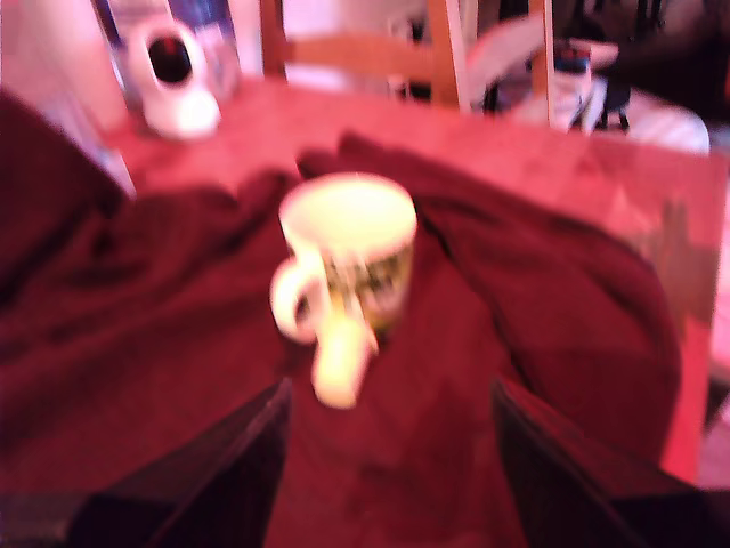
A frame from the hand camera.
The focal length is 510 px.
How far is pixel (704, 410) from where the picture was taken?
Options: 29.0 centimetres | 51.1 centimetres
29.0 centimetres

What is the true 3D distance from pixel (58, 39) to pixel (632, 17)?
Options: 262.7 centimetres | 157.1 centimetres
262.7 centimetres

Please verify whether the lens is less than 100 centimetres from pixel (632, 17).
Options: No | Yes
No

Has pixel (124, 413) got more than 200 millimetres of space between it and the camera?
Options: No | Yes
Yes

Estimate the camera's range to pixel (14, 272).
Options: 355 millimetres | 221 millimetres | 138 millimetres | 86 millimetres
355 millimetres

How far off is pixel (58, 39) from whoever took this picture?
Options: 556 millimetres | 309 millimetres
556 millimetres

